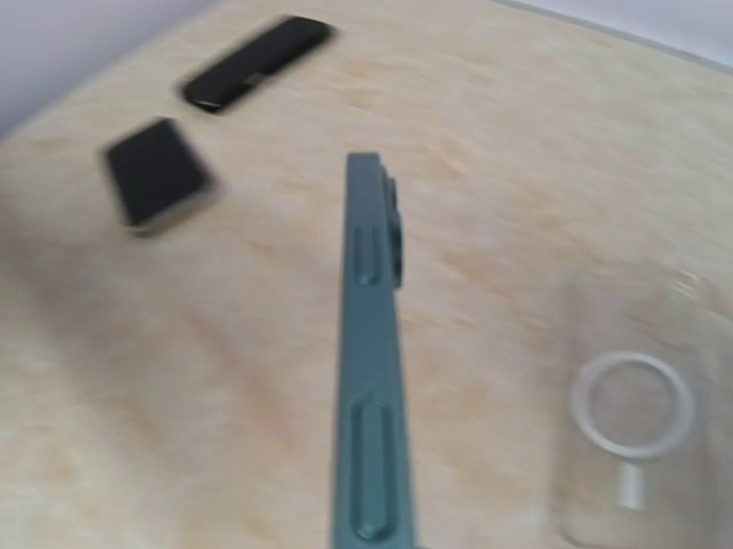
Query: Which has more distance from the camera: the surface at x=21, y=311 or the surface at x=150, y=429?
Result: Measured from the camera, the farther of the surface at x=150, y=429 and the surface at x=21, y=311 is the surface at x=21, y=311.
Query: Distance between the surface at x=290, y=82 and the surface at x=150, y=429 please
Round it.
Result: Straight-line distance, the surface at x=290, y=82 to the surface at x=150, y=429: 0.33 m.
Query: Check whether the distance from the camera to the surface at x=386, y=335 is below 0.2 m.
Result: Yes
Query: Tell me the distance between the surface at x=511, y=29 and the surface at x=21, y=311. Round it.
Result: The surface at x=21, y=311 lies at a distance from the surface at x=511, y=29 of about 0.47 m.
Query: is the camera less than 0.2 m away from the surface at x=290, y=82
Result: No
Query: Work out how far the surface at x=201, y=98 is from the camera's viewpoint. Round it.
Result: The surface at x=201, y=98 appears at a camera distance of 0.50 m.
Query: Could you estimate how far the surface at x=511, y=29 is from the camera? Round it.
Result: Seen from the camera, the surface at x=511, y=29 lies at a depth of 0.49 m.
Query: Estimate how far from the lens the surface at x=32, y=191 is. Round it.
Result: The surface at x=32, y=191 has a depth from the camera of 0.49 m.
